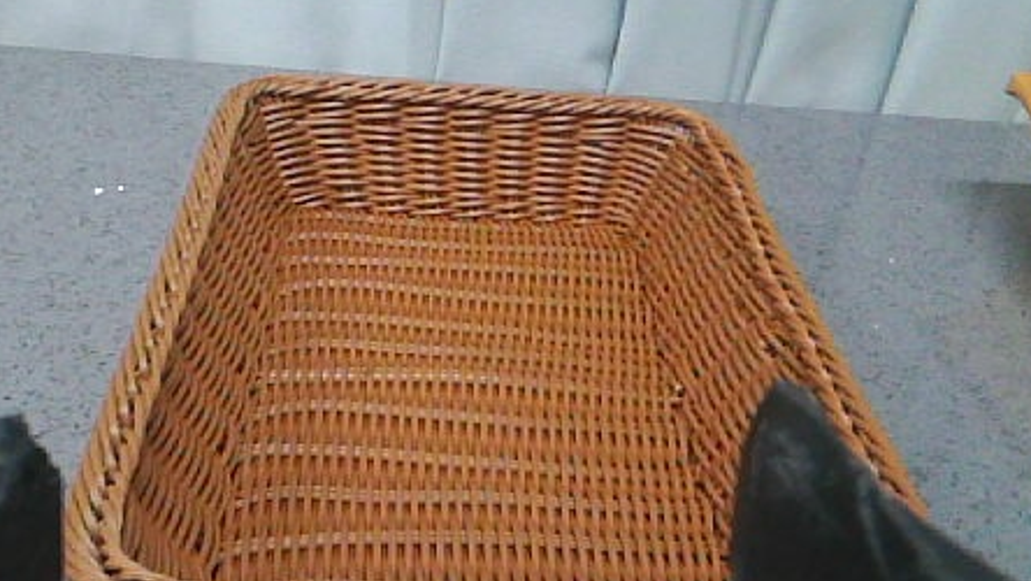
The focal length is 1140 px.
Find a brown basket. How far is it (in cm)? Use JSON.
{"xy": [463, 335], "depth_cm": 48.4}
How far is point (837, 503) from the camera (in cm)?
9.2
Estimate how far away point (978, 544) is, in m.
0.421
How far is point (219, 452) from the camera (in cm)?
39.4
